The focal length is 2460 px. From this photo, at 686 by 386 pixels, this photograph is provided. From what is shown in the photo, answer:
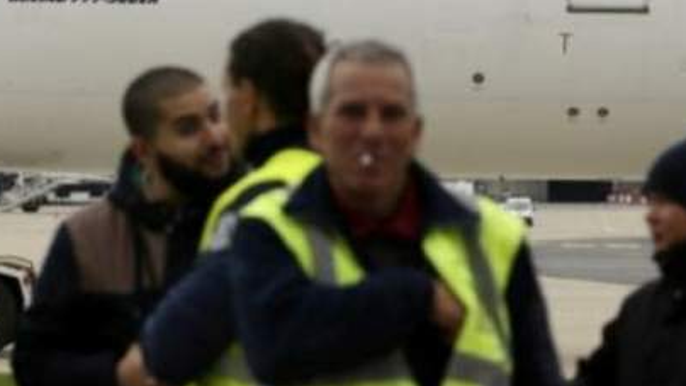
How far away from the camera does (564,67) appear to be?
63.6 ft

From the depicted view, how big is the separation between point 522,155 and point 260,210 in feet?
49.7

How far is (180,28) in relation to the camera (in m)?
19.0

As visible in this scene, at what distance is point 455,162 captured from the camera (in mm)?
20415

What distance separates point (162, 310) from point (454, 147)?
47.6 ft

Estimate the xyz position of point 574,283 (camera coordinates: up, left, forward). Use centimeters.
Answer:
(-111, -286, 3039)

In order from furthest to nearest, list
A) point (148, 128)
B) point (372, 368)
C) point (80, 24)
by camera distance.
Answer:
point (80, 24) → point (148, 128) → point (372, 368)

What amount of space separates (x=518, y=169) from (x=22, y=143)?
4.16 metres

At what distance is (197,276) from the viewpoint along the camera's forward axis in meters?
5.47

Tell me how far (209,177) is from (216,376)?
70cm

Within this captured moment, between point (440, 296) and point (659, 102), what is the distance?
14.7m

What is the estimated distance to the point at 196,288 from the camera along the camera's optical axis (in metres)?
5.46

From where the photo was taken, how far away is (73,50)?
19.0 m

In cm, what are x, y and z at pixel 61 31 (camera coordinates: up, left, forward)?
(125, 217, 1894)

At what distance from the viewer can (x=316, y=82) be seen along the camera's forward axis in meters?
5.36

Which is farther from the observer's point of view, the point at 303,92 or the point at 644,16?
the point at 644,16

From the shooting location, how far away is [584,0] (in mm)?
19222

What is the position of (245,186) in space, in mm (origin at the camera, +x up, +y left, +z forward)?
(16, 226, 5690)

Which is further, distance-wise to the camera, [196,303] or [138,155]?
[138,155]

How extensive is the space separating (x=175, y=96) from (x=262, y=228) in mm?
1219

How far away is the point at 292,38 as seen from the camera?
19.5ft

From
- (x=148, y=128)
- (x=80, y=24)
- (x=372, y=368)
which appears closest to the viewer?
(x=372, y=368)

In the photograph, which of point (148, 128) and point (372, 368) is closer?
point (372, 368)
